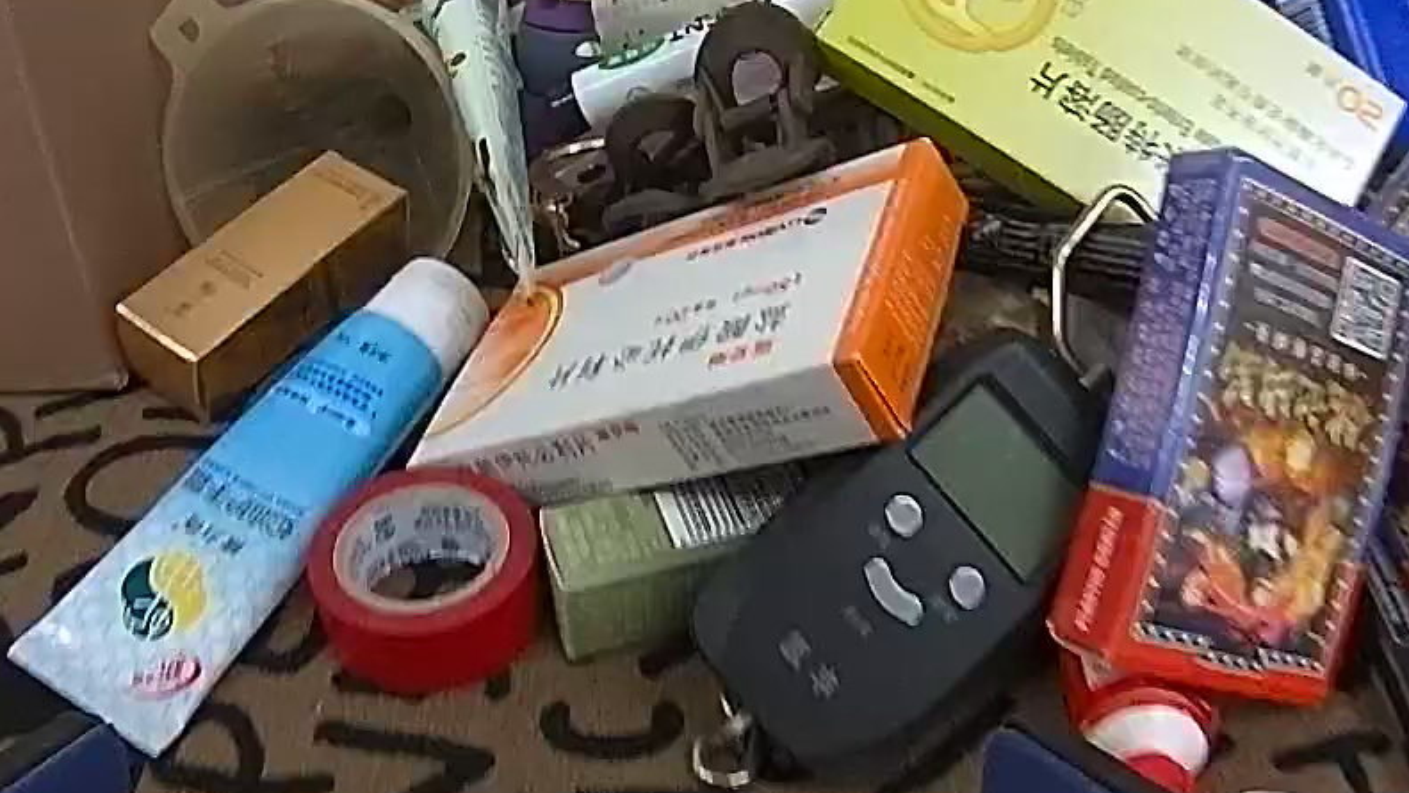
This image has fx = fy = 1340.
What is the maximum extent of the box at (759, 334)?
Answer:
119 millimeters
